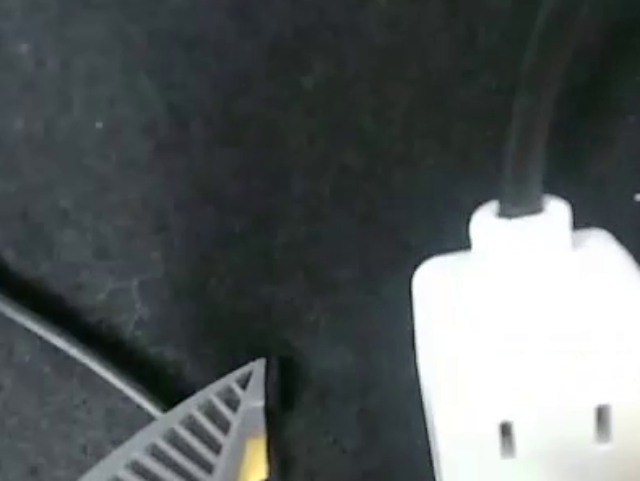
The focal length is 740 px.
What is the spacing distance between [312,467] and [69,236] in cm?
5.5

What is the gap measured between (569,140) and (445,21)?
0.080 ft

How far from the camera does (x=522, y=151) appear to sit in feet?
0.277

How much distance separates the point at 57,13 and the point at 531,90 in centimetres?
6.2

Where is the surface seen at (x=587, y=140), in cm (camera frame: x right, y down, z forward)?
(3.7, -1.4, 10.5)

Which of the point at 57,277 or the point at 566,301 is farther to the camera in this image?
the point at 57,277

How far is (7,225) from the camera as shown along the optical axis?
0.109 m

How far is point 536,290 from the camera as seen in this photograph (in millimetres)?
89

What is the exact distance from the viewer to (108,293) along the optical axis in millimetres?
113

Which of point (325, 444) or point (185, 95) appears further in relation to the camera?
point (325, 444)

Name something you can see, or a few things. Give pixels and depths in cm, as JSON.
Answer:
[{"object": "black bench", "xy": [52, 83], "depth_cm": 10.2}, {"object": "white outlet socket", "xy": [540, 407], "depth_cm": 8.8}]

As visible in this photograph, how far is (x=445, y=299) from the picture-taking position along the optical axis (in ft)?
0.301

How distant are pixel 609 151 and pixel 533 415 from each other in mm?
41

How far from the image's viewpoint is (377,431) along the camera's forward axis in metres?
0.121

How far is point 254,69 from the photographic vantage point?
10.1 centimetres

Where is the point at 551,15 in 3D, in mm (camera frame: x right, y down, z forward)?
(24, -23, 79)

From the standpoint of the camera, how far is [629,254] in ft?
0.364
